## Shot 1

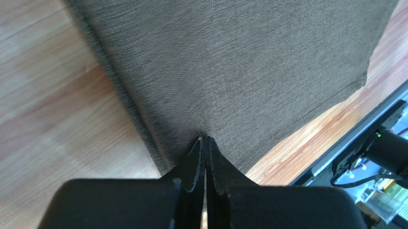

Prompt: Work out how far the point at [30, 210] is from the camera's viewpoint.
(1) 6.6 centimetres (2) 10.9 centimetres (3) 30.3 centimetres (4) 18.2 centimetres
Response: (2)

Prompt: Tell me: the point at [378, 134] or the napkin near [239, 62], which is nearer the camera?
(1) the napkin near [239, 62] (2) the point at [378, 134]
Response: (1)

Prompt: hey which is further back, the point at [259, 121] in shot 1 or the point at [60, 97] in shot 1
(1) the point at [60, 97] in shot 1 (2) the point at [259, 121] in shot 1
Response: (2)

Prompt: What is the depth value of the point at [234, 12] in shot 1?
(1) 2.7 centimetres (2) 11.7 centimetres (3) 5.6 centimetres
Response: (2)

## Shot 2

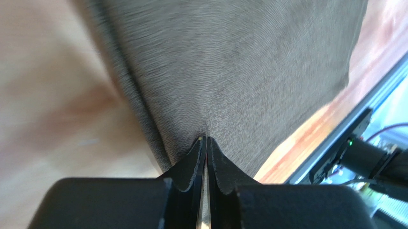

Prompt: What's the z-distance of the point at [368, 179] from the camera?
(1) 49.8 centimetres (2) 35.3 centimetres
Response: (2)

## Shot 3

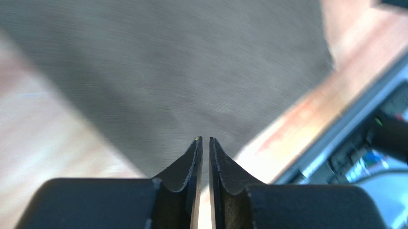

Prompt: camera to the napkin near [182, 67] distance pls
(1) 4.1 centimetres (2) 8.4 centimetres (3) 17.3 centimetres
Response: (3)

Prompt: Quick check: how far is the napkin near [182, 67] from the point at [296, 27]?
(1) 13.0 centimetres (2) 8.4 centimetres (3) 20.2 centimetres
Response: (1)

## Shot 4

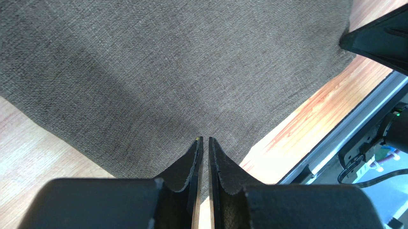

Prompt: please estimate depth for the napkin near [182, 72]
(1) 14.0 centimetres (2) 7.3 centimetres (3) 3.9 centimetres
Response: (1)

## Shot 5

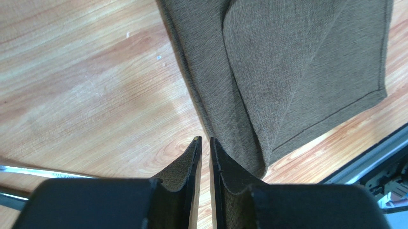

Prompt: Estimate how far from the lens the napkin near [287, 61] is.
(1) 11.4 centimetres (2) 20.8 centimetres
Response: (2)

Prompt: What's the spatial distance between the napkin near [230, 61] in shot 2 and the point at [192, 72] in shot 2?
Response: 3.0 centimetres

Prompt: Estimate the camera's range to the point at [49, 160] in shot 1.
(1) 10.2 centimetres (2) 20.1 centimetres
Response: (1)

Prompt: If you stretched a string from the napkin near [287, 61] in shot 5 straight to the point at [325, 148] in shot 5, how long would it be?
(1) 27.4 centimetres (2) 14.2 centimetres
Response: (2)

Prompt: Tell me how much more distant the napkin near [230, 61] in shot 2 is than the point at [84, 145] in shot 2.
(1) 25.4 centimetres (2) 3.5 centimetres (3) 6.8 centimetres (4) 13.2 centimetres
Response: (2)

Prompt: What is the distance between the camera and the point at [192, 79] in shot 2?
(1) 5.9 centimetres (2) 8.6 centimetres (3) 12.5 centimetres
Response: (3)

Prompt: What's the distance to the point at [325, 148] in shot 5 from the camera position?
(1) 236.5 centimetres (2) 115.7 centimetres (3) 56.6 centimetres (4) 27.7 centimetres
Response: (4)

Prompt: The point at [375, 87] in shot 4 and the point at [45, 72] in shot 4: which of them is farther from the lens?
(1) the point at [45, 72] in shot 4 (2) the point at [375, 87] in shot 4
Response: (2)

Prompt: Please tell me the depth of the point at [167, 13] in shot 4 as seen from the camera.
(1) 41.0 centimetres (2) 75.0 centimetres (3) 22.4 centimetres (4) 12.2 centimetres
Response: (4)

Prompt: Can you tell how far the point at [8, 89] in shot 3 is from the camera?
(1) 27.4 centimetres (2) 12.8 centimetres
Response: (2)

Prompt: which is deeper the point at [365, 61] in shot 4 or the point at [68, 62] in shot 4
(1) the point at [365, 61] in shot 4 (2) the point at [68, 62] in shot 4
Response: (1)

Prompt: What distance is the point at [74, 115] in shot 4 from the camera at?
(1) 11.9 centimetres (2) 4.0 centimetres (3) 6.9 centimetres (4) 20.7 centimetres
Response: (1)

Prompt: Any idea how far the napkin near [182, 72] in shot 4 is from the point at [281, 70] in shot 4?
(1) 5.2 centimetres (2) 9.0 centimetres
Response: (2)

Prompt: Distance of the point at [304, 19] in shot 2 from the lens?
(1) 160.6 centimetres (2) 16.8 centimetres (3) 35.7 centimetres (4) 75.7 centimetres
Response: (2)

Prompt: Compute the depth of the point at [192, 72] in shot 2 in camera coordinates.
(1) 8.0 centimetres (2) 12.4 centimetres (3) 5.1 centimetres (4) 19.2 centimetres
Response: (2)

